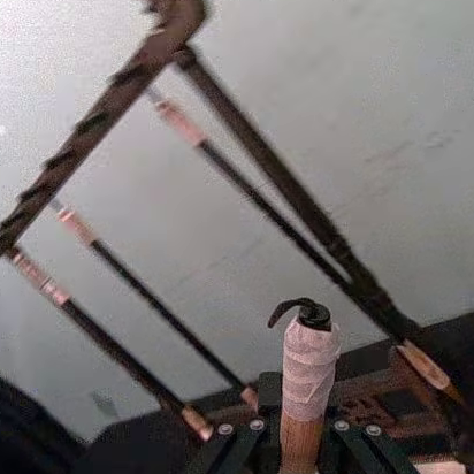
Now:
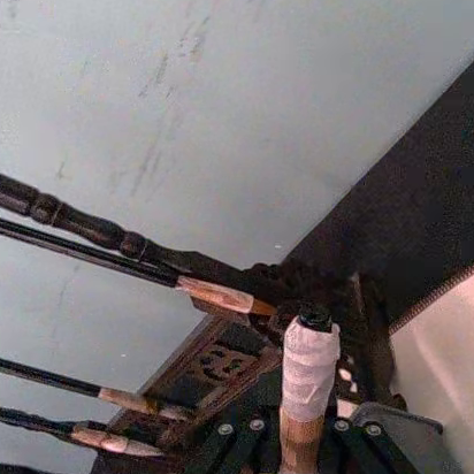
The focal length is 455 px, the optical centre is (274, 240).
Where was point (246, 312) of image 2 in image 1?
[439, 388]
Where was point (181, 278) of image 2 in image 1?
[406, 341]
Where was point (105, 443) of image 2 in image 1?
[202, 431]
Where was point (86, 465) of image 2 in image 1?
[95, 430]
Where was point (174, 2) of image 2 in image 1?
[443, 110]
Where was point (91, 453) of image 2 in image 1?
[106, 422]
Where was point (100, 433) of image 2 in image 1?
[203, 419]
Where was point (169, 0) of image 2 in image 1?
[440, 107]
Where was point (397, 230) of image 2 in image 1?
out of view
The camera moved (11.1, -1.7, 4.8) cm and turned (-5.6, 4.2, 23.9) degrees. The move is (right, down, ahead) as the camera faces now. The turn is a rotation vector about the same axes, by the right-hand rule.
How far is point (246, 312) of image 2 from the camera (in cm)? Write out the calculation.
Same point in image 1: (439, 388)
Lens distortion: small
Corrected for the turn = (439, 388) rotated by (5.6, -4.2, -23.9) degrees = (435, 270)
Disparity in x = 435 - 246 = 189 px
Pixels from centre = 435 - 274 = 161 px
Depth = (focal length * move right - pixels from centre * move ahead) / disparity = (455 * 11.1 - 161 * 4.8) / 189 = (5050.5 - 772.8) / 189 = 4277.7 / 189 = 22.6 cm
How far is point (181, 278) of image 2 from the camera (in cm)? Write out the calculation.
Same point in image 1: (406, 341)
Lens distortion: small
Corrected for the turn = (406, 341) rotated by (5.6, -4.2, -23.9) degrees = (390, 242)
Disparity in x = 390 - 181 = 209 px
Pixels from centre = 390 - 274 = 116 px
Depth = (focal length * move right - pixels from centre * move ahead) / disparity = (455 * 11.1 - 116 * 4.8) / 209 = (5050.5 - 556.8) / 209 = 4493.7 / 209 = 21.5 cm
